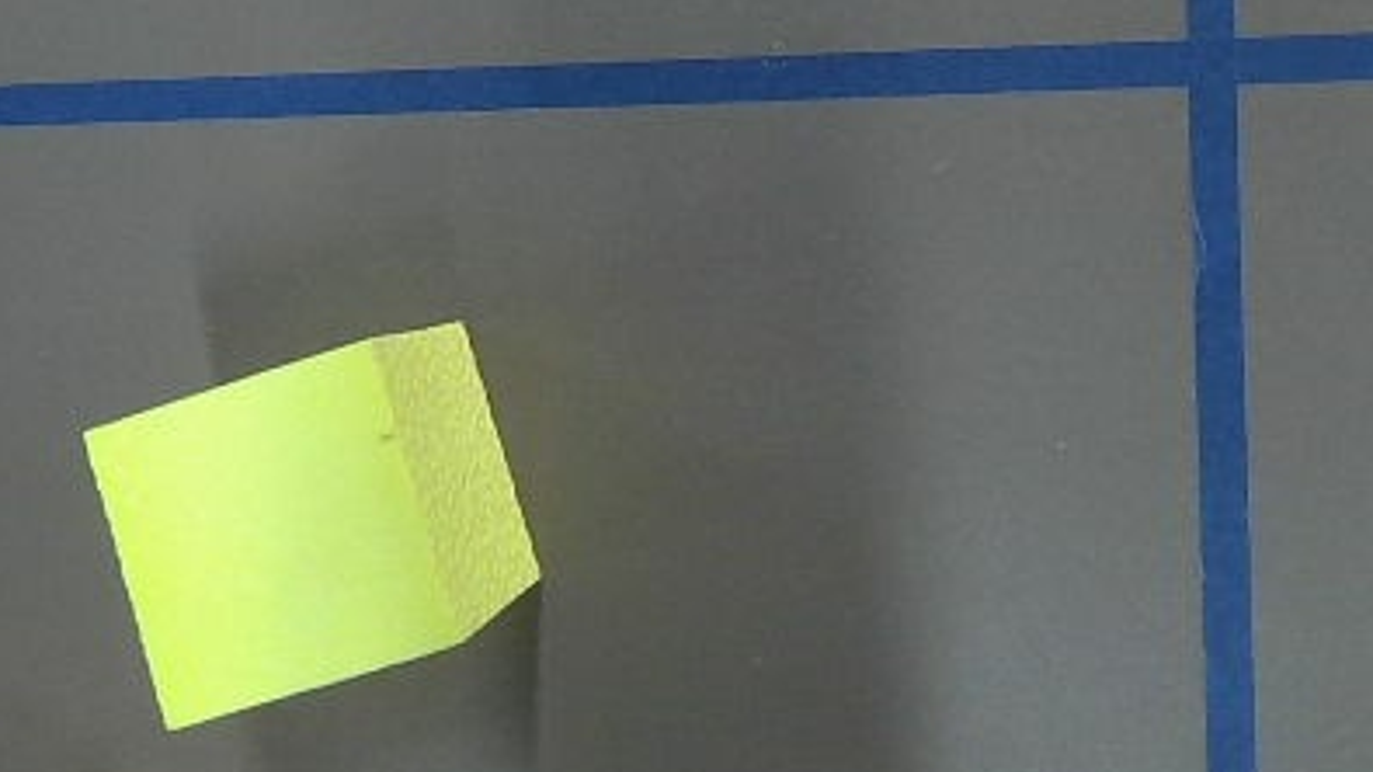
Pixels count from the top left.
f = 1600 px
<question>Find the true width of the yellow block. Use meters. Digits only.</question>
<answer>0.081</answer>
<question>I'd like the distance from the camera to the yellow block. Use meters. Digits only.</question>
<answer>0.301</answer>
